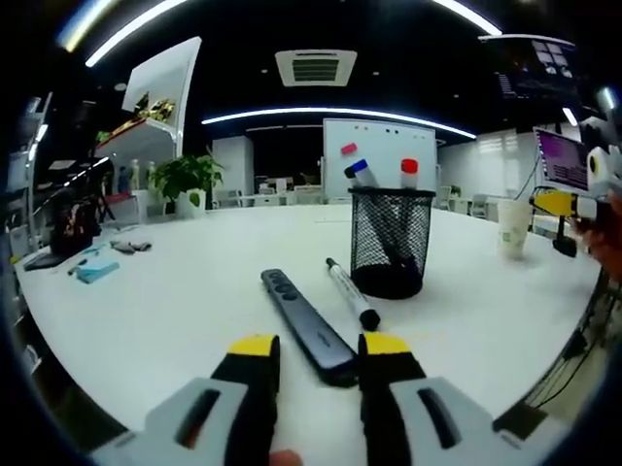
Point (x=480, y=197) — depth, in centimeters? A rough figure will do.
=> Approx. 349 cm
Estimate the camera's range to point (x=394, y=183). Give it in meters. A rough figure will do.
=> Approx. 1.40 m
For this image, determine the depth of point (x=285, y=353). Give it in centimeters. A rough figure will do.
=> Approx. 11 cm
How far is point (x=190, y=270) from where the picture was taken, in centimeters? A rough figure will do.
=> Approx. 24 cm
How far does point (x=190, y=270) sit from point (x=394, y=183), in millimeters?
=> Approx. 1437 mm
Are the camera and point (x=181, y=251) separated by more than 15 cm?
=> Yes
